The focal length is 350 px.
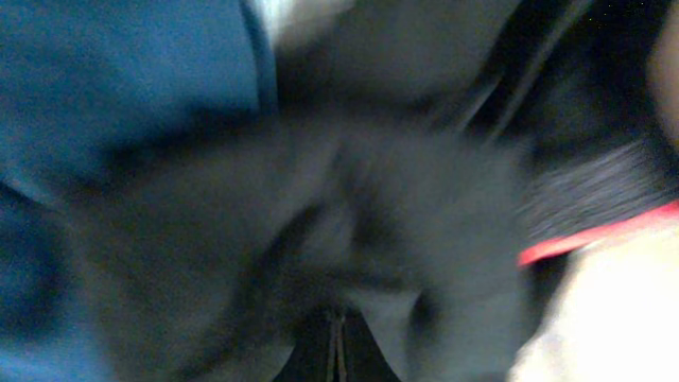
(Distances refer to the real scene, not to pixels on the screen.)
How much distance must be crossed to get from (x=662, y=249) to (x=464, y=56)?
266 mm

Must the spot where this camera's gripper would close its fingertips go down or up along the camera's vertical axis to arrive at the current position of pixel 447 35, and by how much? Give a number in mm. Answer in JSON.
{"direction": "up", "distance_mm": 101}

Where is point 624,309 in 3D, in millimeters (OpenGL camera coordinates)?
(231, -96, -279)

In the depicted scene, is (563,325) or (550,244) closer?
(550,244)

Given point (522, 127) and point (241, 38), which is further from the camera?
point (522, 127)

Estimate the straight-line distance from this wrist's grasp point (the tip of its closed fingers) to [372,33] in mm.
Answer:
112

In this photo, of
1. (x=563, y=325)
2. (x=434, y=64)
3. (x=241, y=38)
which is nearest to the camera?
(x=241, y=38)

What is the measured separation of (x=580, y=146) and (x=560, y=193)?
23 millimetres

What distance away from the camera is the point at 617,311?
10.94 inches

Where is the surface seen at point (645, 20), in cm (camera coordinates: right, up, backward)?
(12.8, 7.2, -14.3)

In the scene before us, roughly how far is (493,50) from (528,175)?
0.061 m

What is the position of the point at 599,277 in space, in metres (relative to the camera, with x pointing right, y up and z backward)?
(0.207, -0.068, -0.272)

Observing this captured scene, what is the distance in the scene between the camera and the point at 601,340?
0.278m

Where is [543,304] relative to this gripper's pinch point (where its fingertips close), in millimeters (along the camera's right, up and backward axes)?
(113, -28, -94)

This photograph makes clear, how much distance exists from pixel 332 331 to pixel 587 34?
166mm

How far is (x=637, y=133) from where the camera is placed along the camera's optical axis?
148mm

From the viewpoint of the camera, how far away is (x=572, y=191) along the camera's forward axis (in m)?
0.160

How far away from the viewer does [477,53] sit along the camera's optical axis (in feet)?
0.492

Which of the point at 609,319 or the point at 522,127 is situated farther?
the point at 609,319

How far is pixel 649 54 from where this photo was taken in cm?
14.4

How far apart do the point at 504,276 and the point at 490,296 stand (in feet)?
0.040

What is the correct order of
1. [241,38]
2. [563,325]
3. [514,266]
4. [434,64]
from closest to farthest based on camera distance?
1. [241,38]
2. [434,64]
3. [514,266]
4. [563,325]

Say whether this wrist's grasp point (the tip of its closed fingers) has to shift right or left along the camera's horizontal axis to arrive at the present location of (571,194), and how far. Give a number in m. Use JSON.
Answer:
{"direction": "right", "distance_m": 0.109}

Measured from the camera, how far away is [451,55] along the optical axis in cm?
14.9

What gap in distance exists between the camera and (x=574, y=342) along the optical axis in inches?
10.83

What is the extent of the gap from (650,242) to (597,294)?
6.0 centimetres

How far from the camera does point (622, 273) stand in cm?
27.5
